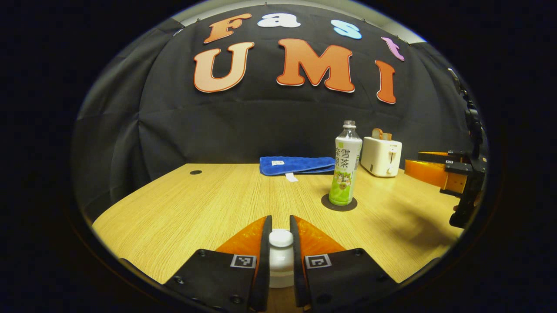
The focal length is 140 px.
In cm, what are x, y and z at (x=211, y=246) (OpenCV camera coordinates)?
(-11.5, 17.0, 17.0)

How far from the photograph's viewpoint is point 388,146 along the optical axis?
1.320 feet

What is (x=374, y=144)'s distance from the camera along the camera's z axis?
455mm

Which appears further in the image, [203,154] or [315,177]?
[203,154]

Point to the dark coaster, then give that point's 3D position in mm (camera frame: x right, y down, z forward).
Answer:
[340, 208], at (146, 133, 290)

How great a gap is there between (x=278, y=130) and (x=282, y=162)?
0.554ft

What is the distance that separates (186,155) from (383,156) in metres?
0.91

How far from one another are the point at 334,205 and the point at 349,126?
21.4 centimetres

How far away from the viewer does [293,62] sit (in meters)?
0.49

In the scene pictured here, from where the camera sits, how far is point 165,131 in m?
0.53

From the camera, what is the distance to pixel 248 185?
449mm

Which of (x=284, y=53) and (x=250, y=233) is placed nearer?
(x=250, y=233)

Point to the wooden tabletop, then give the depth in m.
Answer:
(196, 204), 0.298 m

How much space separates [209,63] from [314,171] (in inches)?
30.26

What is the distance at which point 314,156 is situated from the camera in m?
0.66

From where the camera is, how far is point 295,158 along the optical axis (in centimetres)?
63.6

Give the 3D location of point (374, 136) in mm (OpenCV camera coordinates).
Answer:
(422, -114, 508)

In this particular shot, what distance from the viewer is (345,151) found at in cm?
27.0

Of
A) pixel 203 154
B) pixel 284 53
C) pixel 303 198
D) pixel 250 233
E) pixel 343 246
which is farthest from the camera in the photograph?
pixel 203 154
